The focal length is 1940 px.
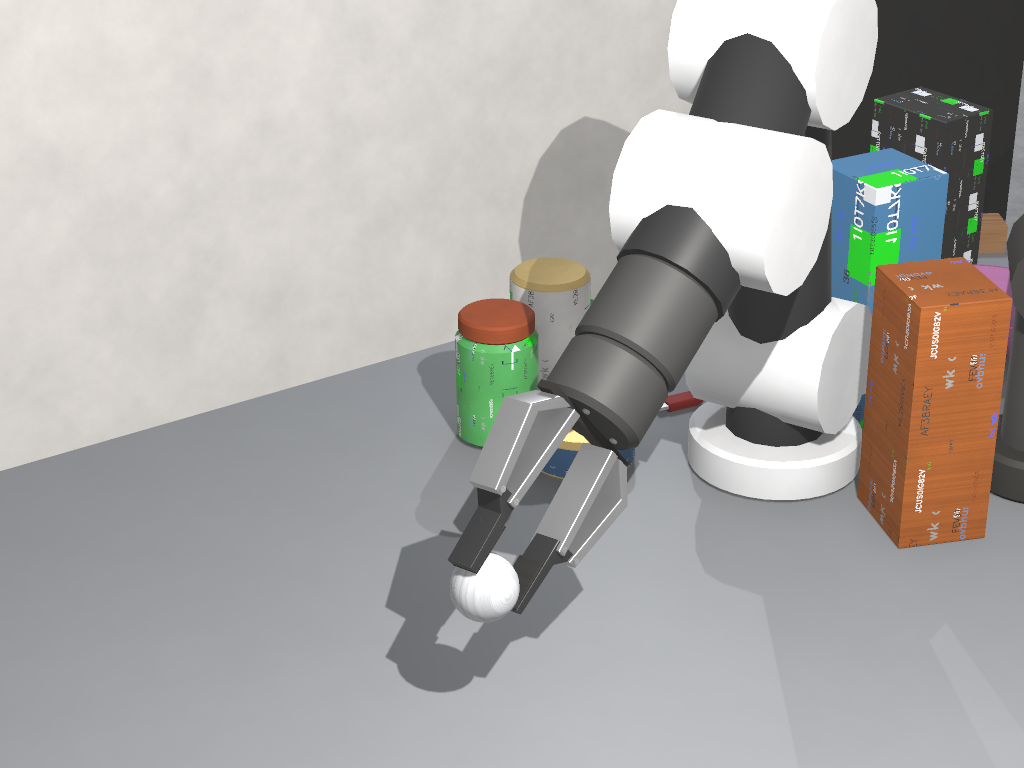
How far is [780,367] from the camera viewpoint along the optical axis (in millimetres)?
1440

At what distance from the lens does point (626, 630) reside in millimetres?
1321

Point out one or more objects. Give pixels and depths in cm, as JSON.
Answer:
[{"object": "plug", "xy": [680, 402], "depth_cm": 161.6}, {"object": "ball", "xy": [485, 590], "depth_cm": 116.4}]

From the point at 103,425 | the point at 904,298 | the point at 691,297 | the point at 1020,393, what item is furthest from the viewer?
the point at 103,425

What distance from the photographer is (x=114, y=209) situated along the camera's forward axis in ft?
6.088

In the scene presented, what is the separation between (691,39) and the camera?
1329 millimetres

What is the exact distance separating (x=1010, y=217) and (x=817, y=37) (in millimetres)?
2624

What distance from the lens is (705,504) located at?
1477 millimetres

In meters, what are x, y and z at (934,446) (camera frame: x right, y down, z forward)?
(0.302, 0.045, 1.383)

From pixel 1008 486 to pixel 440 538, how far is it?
433 mm

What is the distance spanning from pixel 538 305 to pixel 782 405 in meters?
0.223

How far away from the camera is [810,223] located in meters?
1.262

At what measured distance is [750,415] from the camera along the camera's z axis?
1483 mm

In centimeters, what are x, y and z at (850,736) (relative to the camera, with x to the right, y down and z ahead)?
(21.2, 22.1, 121.2)

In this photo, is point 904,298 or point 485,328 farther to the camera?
point 485,328

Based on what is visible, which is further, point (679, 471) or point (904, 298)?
point (679, 471)

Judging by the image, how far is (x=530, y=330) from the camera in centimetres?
152.4

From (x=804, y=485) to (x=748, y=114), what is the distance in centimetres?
33.5
